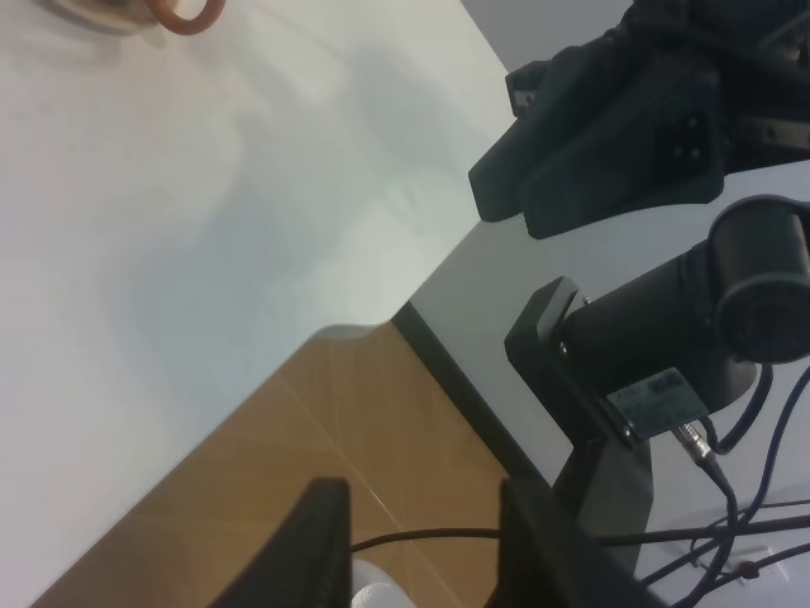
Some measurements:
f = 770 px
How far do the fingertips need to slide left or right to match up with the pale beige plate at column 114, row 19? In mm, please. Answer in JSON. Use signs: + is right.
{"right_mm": -137}

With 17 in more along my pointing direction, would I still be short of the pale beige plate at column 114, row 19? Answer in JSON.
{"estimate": false}

